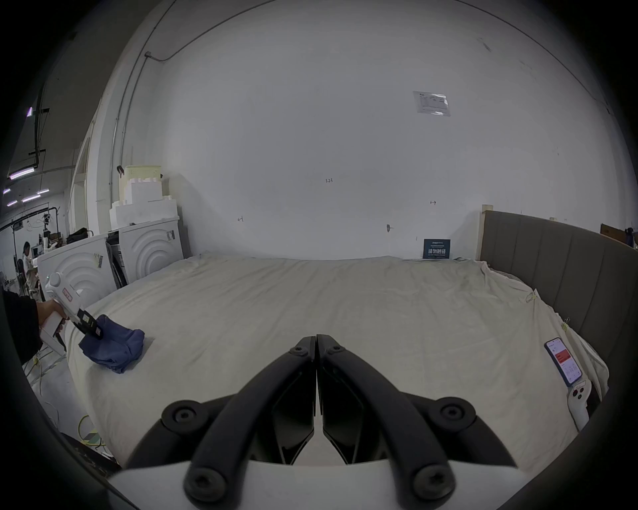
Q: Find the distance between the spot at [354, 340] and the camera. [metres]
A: 0.419
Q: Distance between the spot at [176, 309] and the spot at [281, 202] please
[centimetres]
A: 85.0
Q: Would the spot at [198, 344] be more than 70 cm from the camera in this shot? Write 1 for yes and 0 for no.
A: 0
